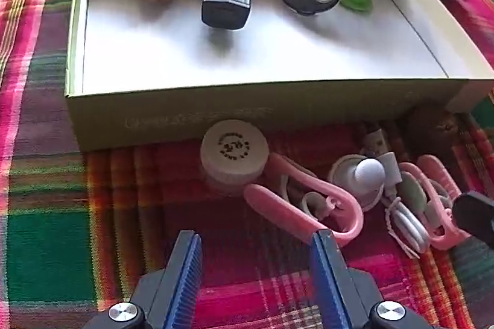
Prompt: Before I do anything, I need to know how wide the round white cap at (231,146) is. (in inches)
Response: 1.1 in

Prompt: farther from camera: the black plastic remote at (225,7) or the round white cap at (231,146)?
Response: the black plastic remote

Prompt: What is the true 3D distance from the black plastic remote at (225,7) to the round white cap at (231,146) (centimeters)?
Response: 9.1 cm

